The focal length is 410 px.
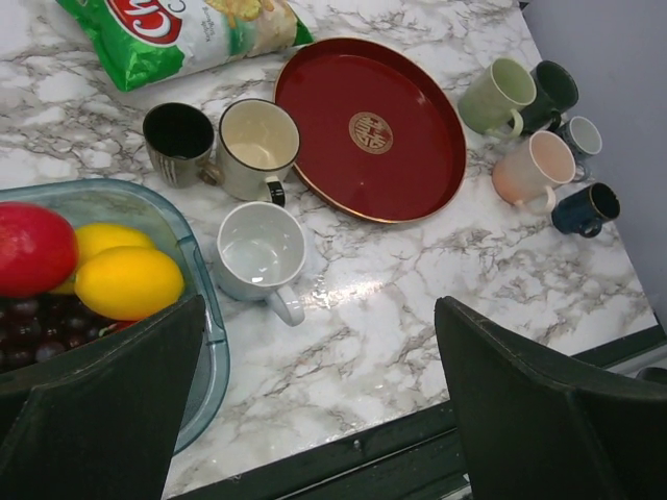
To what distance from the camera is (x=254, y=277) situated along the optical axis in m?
0.462

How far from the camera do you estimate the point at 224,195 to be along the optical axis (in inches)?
19.30

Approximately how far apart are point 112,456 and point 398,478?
1.449 feet

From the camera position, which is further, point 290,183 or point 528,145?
point 528,145

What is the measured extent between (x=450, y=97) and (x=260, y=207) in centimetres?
44.5

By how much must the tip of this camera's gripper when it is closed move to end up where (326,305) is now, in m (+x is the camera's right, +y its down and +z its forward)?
(-0.005, 0.042, 0.345)

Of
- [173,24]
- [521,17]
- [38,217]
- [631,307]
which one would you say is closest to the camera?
[38,217]

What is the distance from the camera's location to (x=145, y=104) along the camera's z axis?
49.0 cm

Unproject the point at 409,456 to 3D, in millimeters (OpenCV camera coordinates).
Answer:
(85, 235, 472)

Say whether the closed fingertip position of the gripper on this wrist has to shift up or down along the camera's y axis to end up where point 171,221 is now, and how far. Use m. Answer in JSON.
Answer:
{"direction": "up", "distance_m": 0.050}

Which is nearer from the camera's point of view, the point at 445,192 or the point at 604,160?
the point at 445,192

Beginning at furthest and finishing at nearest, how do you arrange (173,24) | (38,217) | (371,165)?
(371,165), (173,24), (38,217)

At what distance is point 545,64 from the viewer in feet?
2.185

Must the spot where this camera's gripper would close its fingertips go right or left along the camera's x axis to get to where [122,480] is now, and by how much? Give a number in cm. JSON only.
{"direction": "left", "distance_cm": 4.3}

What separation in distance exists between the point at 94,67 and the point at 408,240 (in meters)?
0.446

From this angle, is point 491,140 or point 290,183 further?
point 491,140

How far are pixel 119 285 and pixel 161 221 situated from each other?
0.081 meters

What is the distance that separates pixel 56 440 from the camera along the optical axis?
72mm

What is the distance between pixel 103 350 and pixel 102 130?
45.6 cm

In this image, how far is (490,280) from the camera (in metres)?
0.595

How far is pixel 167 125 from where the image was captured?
41.9cm

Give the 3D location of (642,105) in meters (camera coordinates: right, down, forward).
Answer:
(0.544, -0.265, 0.717)

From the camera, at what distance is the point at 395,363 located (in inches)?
19.76

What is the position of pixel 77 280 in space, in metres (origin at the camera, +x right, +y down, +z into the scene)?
(-0.205, 0.020, 0.320)

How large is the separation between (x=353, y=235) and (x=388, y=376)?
0.597ft

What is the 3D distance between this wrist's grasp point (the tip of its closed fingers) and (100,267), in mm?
249

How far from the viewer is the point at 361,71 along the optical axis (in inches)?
24.73
